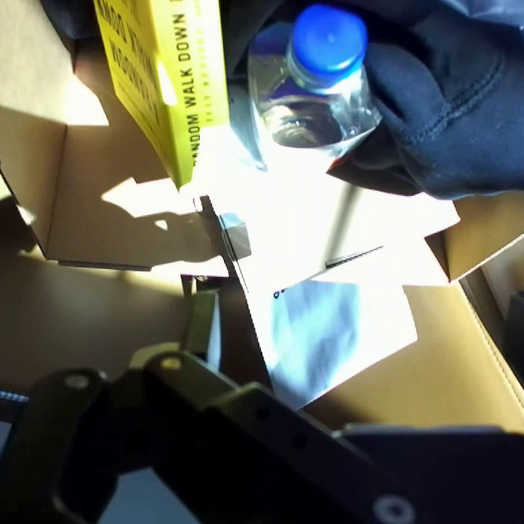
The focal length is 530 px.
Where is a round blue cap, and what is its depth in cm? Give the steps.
Position in the image: (329, 33)
Edge pixels: (293, 32), (364, 55)
Size in pixels = √((364 - 293)² + (55 - 32)²) = 75 px
Real size ≈ 2.9 cm
Depth = focal length · real size / size in pixels = 530 · 2.9 / 75 = 20.5 cm
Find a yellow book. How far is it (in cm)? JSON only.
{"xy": [161, 33], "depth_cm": 22.5}
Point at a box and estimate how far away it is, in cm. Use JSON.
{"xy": [83, 172], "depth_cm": 40.4}
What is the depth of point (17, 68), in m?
0.290
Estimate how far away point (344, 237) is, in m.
0.388
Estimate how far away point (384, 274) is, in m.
0.418
